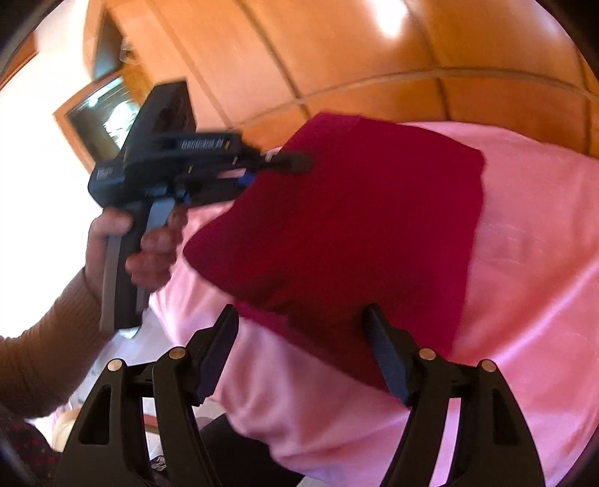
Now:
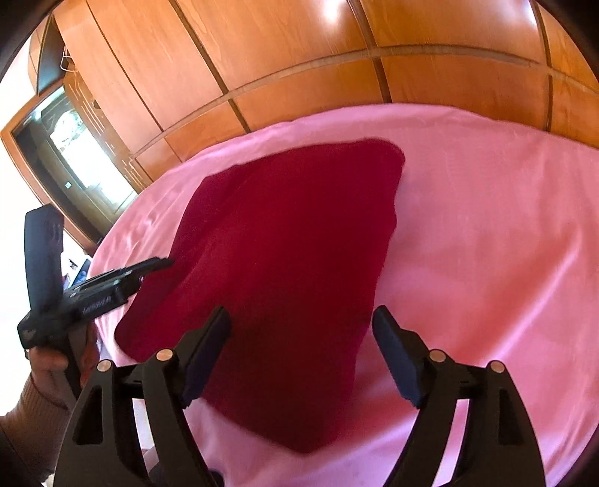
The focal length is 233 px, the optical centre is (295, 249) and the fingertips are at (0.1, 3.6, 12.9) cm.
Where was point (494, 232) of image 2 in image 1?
[535, 238]
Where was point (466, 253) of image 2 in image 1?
[513, 254]
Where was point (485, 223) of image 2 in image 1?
[528, 230]
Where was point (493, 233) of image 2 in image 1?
[535, 239]
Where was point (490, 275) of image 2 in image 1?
[532, 272]
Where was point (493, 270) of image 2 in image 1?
[534, 268]
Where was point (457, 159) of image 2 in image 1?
[506, 175]
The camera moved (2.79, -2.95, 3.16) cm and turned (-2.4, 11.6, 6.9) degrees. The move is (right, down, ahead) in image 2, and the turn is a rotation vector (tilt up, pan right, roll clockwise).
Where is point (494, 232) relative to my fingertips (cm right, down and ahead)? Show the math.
In image 1: (535, 238)
Lens distortion: too large to triangulate
Depth ≈ 14.8 cm
Right of the camera ≈ 17.5 cm
Down from the camera ≈ -1.5 cm
Offset = (right, down, depth) − fingertips = (17.5, -1.5, 14.8) − (0.1, 3.6, 12.9) = (17.4, -5.1, 1.9) cm
Between the fingers? no
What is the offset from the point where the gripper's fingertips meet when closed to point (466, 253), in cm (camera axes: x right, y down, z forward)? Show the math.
In image 1: (513, 254)
Lens distortion: too large to triangulate
Depth ≈ 15.2 cm
Right of the camera ≈ 14.0 cm
Down from the camera ≈ 0.3 cm
Offset = (right, down, depth) − fingertips = (14.0, 0.3, 15.2) − (0.1, 3.6, 12.9) = (13.9, -3.3, 2.3) cm
Between the fingers? no
